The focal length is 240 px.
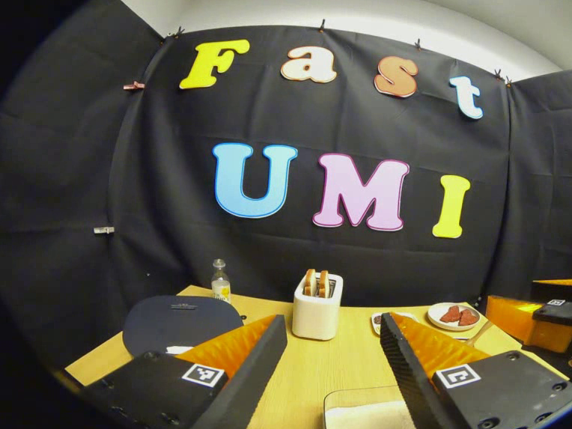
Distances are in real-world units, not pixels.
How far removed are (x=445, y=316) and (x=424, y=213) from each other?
475 mm

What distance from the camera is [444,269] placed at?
860 millimetres

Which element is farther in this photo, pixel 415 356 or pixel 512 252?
pixel 512 252

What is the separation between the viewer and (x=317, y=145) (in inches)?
35.26

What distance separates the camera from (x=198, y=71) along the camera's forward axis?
91.1 centimetres

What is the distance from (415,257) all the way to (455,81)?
96.8 centimetres

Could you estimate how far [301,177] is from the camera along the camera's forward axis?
913 millimetres

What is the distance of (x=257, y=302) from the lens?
2.937 ft

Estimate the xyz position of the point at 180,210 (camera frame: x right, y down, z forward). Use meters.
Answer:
(-0.450, -0.018, 0.959)

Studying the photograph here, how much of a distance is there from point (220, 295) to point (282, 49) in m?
1.189

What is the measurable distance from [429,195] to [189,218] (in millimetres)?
991

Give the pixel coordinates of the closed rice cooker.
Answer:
(180, 316)

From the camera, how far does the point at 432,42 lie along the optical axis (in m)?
0.768

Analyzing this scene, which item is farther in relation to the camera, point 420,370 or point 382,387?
point 382,387

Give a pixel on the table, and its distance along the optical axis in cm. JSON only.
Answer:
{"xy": [306, 383], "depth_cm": 42.2}

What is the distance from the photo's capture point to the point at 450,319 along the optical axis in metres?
0.605

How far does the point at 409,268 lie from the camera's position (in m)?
0.882

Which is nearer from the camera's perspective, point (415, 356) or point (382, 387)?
point (415, 356)

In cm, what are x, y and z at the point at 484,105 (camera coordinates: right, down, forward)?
(91.6, -60.8, 75.4)
